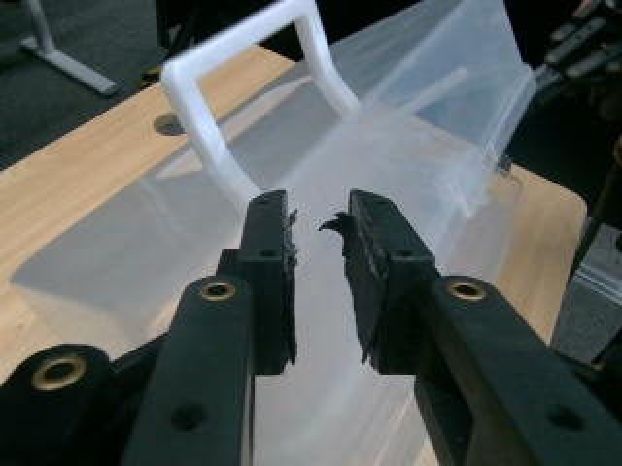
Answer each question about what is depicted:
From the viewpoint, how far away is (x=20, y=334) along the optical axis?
1.176 ft

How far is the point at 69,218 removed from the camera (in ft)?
1.449

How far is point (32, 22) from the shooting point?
153.3cm

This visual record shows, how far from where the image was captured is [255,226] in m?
0.095

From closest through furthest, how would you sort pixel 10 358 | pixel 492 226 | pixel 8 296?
pixel 10 358
pixel 8 296
pixel 492 226

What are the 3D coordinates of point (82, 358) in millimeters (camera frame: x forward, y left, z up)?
(60, 34, -19)

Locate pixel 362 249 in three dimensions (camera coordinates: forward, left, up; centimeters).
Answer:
(10.2, -1.2, -0.4)

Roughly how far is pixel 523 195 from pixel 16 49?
1.978 meters

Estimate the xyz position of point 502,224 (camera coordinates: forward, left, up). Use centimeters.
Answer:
(52.1, -23.0, 1.1)

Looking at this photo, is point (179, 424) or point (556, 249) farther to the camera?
point (556, 249)

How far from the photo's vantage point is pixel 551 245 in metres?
0.520

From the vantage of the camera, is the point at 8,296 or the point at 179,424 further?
the point at 8,296

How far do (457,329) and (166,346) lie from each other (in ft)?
0.147

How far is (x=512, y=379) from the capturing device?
0.057 metres

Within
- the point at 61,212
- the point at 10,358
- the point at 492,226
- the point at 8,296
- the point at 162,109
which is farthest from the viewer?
the point at 162,109

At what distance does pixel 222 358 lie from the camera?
60 mm

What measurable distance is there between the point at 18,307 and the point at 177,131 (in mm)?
289

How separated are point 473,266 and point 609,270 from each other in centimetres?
115.1

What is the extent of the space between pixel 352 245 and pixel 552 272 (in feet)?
1.525

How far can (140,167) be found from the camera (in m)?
0.501

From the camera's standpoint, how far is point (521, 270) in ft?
1.604

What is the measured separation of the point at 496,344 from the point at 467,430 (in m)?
0.017

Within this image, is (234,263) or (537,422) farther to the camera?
(234,263)
